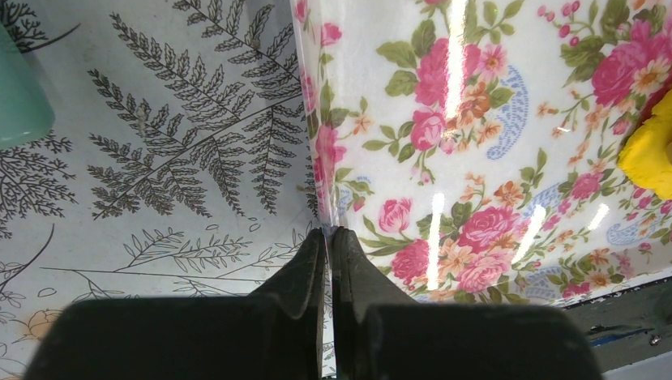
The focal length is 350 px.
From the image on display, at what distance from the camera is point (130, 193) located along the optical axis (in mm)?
126

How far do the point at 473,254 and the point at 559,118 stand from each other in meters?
0.077

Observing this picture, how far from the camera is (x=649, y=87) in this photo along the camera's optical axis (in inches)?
5.88

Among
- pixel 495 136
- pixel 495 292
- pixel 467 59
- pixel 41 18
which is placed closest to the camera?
pixel 41 18

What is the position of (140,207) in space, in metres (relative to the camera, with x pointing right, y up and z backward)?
(-0.073, -0.006, -0.130)

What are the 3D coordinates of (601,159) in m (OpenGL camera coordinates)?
(0.129, 0.015, -0.166)

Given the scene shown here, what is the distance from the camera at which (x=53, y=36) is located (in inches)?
3.82

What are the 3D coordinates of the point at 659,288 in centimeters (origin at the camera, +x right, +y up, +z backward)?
(24.6, -7.5, -26.0)

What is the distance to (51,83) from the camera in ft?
0.337

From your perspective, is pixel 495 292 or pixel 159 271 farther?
pixel 495 292

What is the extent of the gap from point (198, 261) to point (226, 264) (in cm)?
1.2

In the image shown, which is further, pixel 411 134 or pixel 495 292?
pixel 495 292

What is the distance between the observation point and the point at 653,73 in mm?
146

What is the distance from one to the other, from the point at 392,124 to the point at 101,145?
101 millimetres

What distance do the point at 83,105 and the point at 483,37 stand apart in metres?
0.133

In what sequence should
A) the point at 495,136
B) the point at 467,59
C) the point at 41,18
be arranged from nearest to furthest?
1. the point at 41,18
2. the point at 467,59
3. the point at 495,136

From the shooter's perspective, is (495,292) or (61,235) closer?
(61,235)

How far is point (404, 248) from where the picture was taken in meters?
0.168

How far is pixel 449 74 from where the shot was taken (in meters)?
0.126

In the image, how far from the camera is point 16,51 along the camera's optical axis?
0.295 ft

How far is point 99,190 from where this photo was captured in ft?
0.403

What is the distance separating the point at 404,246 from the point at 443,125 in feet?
0.204
